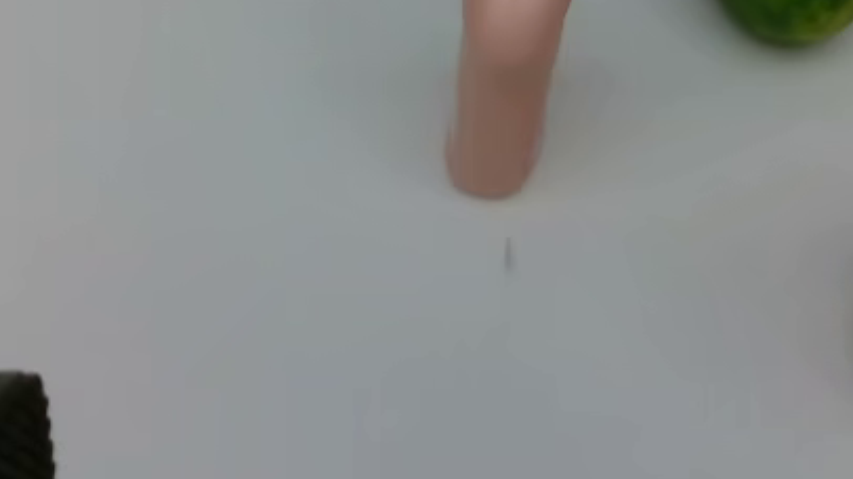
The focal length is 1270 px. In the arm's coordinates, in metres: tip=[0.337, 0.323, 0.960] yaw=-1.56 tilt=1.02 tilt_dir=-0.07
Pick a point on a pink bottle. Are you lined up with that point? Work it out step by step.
Pink bottle: at (507, 57)
Going straight down, the gripper lands: below the picture
Gap right in the picture ≈ 0.043 m
Gap up in the picture ≈ 0.174 m
Picture right, in the arm's axes = (cos(yaw), sin(yaw)) = (cos(-1.56), sin(-1.56)) = (0.011, -1.000)
Picture up, in the arm's axes = (-sin(yaw), cos(yaw)) = (1.000, 0.011)
Move = gap right × picture right + gap up × picture up = 0.043 × (0.011, -1.000) + 0.174 × (1.000, 0.011) = (0.174, -0.041) m
New position = tip + move = (0.337, 0.323) + (0.174, -0.041) = (0.511, 0.282) m
Length of the move = √(0.174² + (-0.041)²) = 0.179 m
Lined up (within 0.02 m)? 0.179 ≥ 0.02, so no
